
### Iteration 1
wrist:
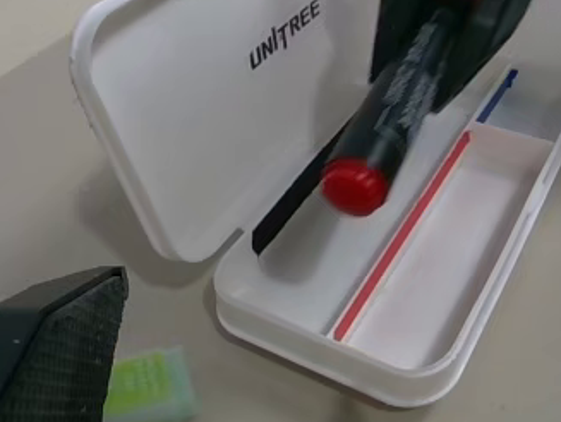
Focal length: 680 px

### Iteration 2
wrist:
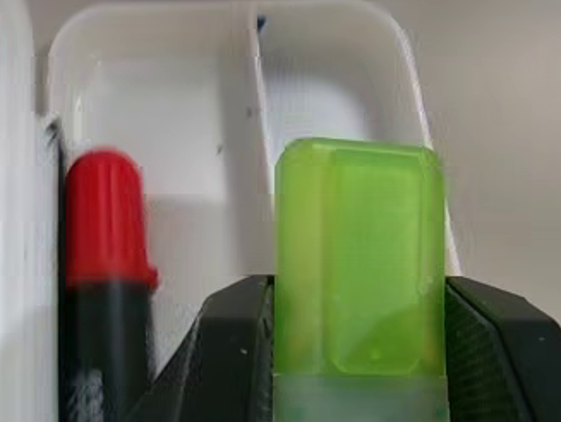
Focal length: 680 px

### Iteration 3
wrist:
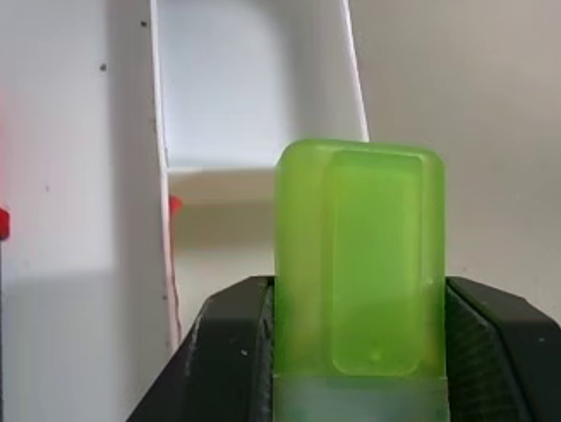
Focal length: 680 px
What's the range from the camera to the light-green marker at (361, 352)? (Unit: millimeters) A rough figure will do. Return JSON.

{"value_mm": 85}

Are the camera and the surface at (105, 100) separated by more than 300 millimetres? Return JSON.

{"value": false}

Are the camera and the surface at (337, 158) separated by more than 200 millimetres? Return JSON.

{"value": false}

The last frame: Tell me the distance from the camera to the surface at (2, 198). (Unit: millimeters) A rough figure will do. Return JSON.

{"value_mm": 137}

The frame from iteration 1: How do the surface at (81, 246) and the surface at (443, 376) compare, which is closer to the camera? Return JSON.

{"value": "surface at (443, 376)"}

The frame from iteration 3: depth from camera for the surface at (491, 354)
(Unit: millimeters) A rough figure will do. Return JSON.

{"value_mm": 72}

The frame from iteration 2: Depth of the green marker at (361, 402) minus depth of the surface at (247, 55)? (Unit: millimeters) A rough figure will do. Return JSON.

{"value_mm": -87}

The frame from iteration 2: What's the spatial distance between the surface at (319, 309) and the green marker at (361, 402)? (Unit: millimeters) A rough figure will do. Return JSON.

{"value_mm": 13}

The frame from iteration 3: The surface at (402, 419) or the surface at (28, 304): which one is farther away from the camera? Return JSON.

{"value": "surface at (28, 304)"}

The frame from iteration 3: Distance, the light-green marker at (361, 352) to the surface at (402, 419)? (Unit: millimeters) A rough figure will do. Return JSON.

{"value_mm": 10}

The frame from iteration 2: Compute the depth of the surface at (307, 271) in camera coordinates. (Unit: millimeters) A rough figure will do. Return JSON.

{"value_mm": 92}

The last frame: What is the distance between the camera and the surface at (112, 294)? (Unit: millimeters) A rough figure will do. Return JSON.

{"value_mm": 134}

